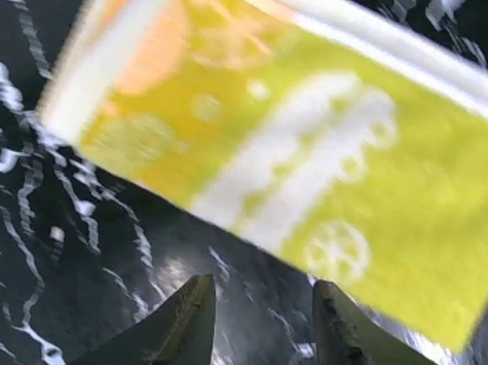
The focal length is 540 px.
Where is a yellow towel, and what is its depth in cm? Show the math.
Position in the image: (288, 116)
Opposite edges: (248, 240), (366, 10)
Apparent size = sqrt((366 - 248)^2 + (240 - 10)^2) = 259 px
Actual size ≈ 12.6 cm
Distance from the camera = focal length * actual size / apparent size = 540 * 12.6 / 259 = 26.3 cm
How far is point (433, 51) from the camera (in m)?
0.262
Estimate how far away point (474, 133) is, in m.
0.260
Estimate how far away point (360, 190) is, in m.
0.265
